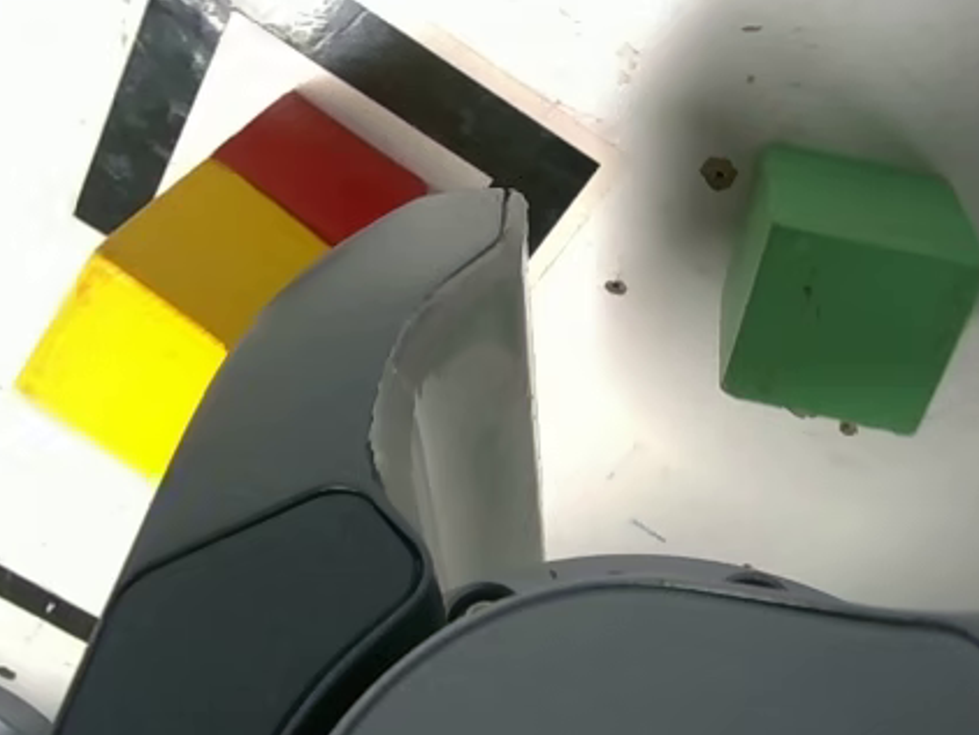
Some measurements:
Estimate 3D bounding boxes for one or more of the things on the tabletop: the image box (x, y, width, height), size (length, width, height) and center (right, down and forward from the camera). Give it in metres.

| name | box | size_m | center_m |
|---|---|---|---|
| yellow block | [102, 160, 225, 188] | [0.028, 0.005, 0.076] | [-0.043, -0.035, 0.181] |
| red block | [216, 93, 211, 153] | [0.038, 0.007, 0.035] | [-0.035, -0.045, 0.198] |

